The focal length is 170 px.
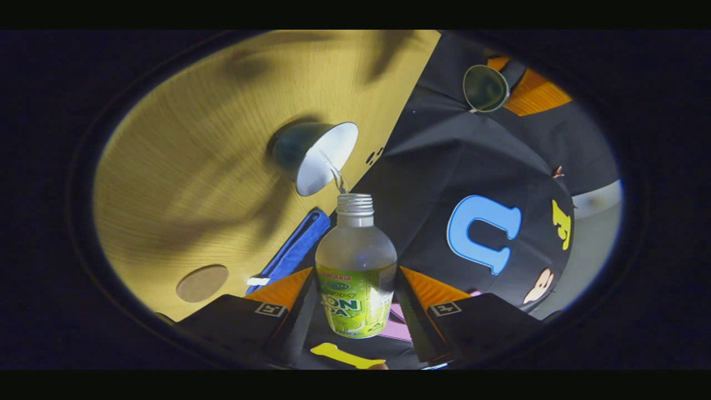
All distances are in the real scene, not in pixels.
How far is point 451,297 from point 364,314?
0.230 feet

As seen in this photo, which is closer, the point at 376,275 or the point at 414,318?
the point at 414,318

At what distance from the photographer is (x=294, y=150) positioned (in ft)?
0.399

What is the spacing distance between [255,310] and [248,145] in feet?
0.456

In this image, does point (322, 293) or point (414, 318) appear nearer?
point (414, 318)

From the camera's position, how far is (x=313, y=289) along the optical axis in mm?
114

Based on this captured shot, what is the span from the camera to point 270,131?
11.9cm

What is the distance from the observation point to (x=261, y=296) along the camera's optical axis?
0.273 feet

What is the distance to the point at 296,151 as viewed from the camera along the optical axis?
0.397 feet

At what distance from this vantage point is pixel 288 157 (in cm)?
12.6

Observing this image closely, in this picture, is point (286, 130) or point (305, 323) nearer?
point (305, 323)

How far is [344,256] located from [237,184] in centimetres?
12.4

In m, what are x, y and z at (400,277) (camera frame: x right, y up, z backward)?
(0.037, -0.061, -0.127)

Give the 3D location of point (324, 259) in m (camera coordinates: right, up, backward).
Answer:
(-0.023, -0.038, -0.117)

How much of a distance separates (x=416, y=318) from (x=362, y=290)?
48 millimetres

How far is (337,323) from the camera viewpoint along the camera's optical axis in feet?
0.389

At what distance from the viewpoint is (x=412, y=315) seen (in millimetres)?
79

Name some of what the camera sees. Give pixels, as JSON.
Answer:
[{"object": "round brown coaster", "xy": [202, 283]}, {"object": "lid", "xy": [485, 88]}, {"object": "teacup", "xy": [319, 155]}, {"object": "clear water bottle", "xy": [355, 261]}]
